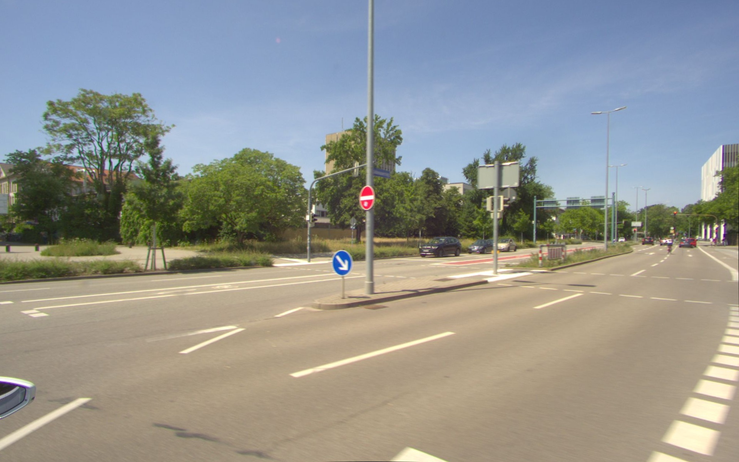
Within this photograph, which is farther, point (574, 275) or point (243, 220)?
point (243, 220)

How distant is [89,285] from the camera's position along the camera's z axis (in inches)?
538

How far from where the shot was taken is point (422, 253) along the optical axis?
31.4 meters

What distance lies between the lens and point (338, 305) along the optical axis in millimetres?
8451

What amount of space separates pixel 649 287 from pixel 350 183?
32141 mm

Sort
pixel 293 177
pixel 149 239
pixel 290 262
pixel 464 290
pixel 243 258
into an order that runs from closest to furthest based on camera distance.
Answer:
pixel 464 290 → pixel 243 258 → pixel 290 262 → pixel 293 177 → pixel 149 239

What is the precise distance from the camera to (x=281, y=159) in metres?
28.8

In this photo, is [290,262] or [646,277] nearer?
[646,277]

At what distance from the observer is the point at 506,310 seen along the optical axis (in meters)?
8.21

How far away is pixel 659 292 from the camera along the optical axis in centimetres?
1083

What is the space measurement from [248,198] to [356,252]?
8.52 metres

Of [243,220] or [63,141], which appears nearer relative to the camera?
[243,220]

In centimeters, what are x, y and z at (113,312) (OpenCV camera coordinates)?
(-556, 154, 819)

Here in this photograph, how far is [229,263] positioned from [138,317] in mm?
13735

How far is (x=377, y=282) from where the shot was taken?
14.0 metres

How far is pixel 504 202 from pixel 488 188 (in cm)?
95

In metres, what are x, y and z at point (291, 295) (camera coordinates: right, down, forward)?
(-2.20, 1.56, 10.67)

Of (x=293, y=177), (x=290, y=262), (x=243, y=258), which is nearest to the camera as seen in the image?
(x=243, y=258)

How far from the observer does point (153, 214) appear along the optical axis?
60.1 feet

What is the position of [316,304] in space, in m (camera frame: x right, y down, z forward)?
(-1.20, 1.45, 8.54)

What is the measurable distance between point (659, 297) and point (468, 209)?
5850 cm

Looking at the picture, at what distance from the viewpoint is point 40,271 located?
15394mm

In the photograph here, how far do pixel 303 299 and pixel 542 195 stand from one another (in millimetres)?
70228
